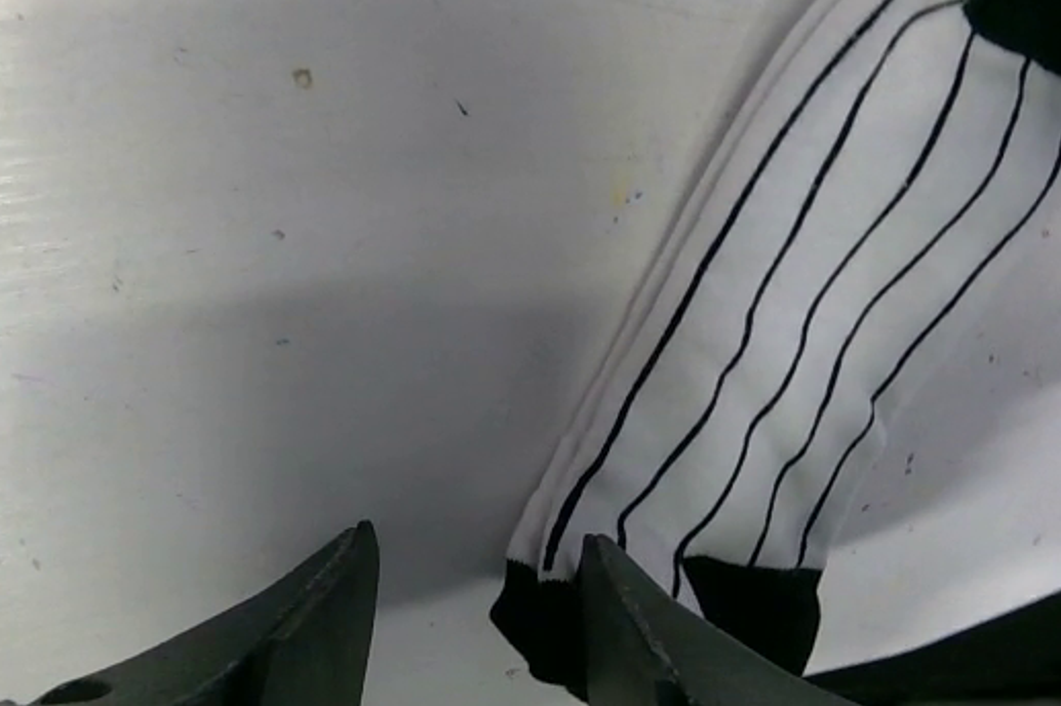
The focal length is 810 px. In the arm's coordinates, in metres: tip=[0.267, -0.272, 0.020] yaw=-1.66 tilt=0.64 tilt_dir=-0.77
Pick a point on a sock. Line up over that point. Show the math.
Sock: at (910, 138)
Where the gripper would land: (454, 521)
Offset right in the image ~ 0.100 m
Offset up in the image ~ 0.071 m
Image right, in the arm's axes = (cos(yaw), sin(yaw)) = (cos(-1.66), sin(-1.66)) = (-0.089, -0.996)
Image up, in the arm's axes = (-sin(yaw), cos(yaw)) = (0.996, -0.089)
Move = offset right * image right + offset up * image up = 0.100 * (-0.089, -0.996) + 0.071 * (0.996, -0.089) = (0.062, -0.106) m
New position = tip + move = (0.267, -0.272) + (0.062, -0.106) = (0.329, -0.378) m
Distance to move = sqrt(0.062**2 + (-0.106)**2) = 0.123 m
Lined up before the move (within 0.02 m)? 0.123 >= 0.02, so no
